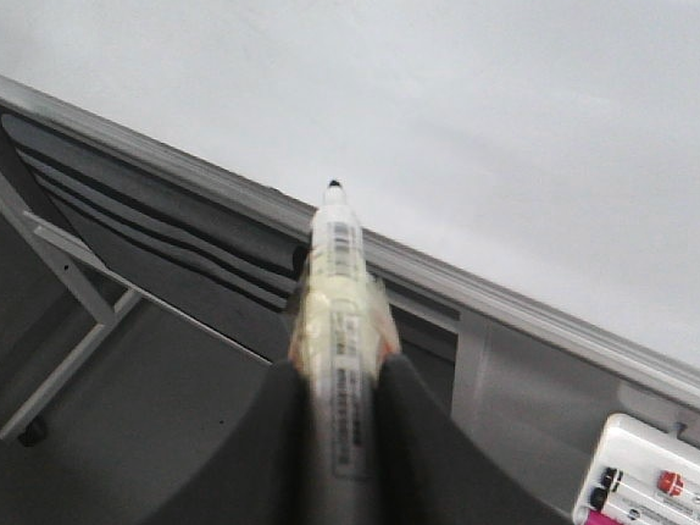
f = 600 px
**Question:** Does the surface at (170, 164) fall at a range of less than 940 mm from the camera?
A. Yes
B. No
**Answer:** A.

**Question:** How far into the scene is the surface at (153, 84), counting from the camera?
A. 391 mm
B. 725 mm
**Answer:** A.

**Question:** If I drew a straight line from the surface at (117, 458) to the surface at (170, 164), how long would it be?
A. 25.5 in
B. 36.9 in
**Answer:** B.

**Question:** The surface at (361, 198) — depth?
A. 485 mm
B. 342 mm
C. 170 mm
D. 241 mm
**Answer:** B.

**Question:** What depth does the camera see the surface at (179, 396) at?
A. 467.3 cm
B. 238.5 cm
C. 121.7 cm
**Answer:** C.

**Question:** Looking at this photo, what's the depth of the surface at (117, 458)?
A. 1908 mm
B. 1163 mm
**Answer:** B.

